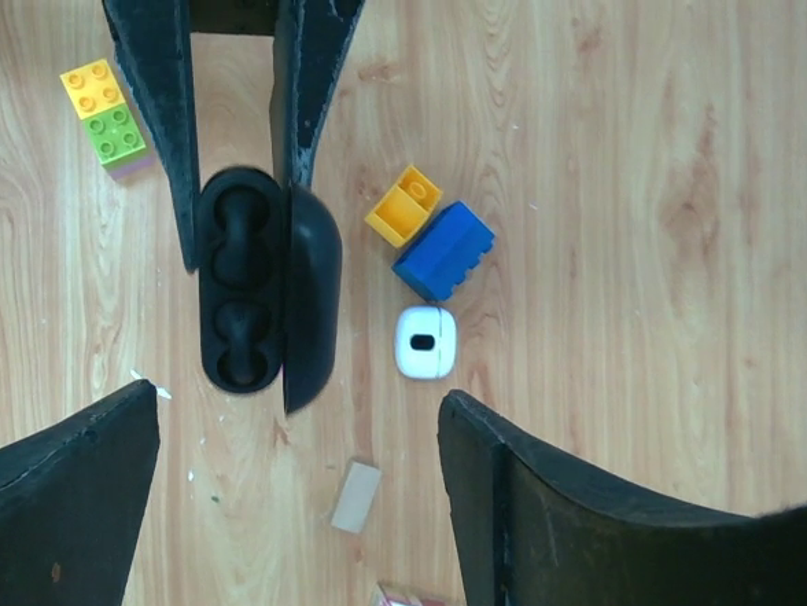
how wide is the blue block at (437, 260), more than 2.2 centimetres? (yes/no)
yes
the depth at the yellow block at (89, 81)?
It's about 38.1 centimetres away.
Sanity check: how long is the blue block at (437, 260) really?
It measures roughly 6.9 centimetres.
How far does the blue block at (437, 260) lie from the point of view of this shot?
Depth: 42.4 centimetres.
